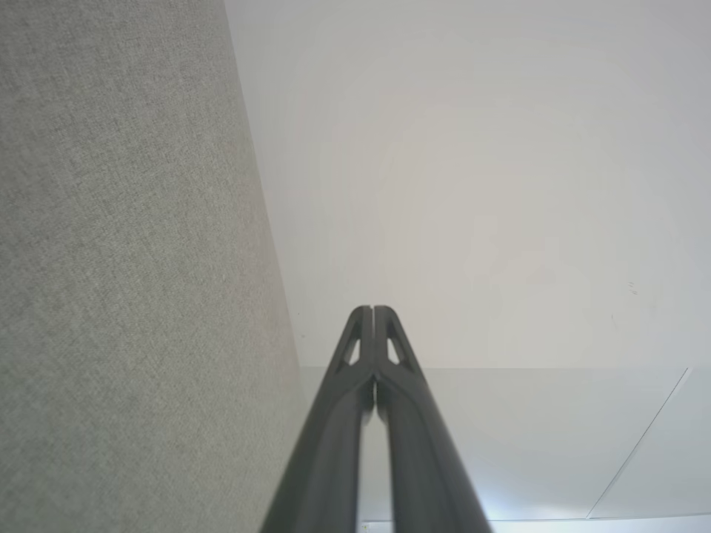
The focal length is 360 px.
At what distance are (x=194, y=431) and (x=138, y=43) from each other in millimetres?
233

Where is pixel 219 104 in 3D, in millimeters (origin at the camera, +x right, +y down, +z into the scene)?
(-106, -128, 286)

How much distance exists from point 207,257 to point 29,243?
125mm

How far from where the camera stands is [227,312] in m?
0.291

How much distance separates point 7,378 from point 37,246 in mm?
48

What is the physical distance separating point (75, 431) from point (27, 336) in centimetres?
4.9

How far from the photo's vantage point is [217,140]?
10.90 inches

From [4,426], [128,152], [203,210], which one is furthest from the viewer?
[203,210]

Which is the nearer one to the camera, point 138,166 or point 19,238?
point 19,238

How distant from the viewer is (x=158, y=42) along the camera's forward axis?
20.5 centimetres

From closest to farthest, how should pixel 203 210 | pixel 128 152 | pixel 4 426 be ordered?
pixel 4 426 → pixel 128 152 → pixel 203 210

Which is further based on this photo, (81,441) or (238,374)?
(238,374)

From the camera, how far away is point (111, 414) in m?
0.177

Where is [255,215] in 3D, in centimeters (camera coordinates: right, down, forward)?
(-9.8, -5.2, 36.5)

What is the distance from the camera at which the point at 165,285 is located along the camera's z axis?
21.4 cm

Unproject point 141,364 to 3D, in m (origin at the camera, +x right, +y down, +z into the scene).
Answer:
(-0.111, 0.051, 0.195)

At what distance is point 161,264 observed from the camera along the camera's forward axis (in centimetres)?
21.0

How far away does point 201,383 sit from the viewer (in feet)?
0.834

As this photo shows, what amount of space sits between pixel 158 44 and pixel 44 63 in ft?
0.275

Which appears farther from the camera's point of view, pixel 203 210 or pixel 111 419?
pixel 203 210

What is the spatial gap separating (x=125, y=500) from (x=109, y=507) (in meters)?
0.011

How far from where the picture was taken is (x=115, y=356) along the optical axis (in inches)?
7.02

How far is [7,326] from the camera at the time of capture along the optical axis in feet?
0.426
